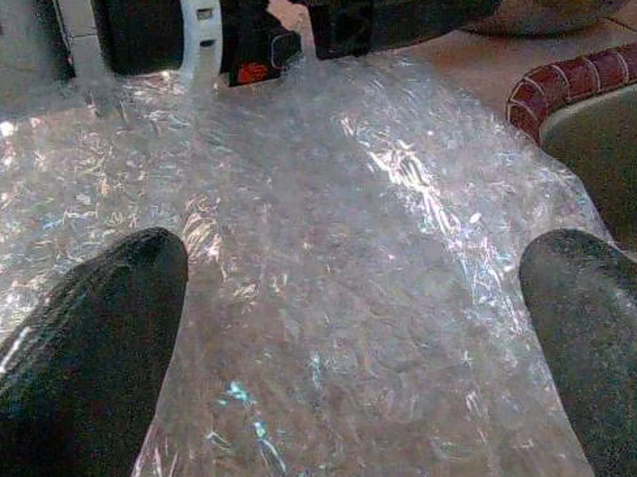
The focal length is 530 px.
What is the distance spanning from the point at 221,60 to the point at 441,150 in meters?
0.073

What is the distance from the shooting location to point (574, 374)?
7.9cm

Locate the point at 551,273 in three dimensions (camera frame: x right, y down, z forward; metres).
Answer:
(0.039, 0.006, 0.088)

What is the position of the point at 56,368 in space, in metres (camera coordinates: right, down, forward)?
(-0.030, 0.015, 0.061)

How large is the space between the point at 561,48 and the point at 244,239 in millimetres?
215

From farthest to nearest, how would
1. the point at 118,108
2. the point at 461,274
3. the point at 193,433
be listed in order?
the point at 118,108 > the point at 461,274 > the point at 193,433

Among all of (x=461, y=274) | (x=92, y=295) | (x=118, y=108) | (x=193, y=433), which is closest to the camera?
(x=92, y=295)

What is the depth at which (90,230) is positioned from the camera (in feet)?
0.412

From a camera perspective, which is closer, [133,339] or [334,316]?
[133,339]

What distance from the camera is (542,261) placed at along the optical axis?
0.091 metres

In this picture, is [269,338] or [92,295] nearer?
[92,295]

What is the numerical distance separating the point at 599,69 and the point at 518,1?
0.054 meters

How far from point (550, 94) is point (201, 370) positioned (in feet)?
0.681

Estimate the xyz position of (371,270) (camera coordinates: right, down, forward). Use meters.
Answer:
(0.011, 0.007, 0.116)

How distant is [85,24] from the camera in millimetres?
133

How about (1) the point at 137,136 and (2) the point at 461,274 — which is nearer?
(2) the point at 461,274

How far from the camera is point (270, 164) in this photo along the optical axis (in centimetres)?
14.4

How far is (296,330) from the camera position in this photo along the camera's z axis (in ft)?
0.342

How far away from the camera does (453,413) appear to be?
0.309 ft

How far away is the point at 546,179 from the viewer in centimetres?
13.0

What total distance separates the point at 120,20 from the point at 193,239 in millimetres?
64

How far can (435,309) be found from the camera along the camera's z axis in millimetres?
108

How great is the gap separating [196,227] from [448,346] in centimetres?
6.5
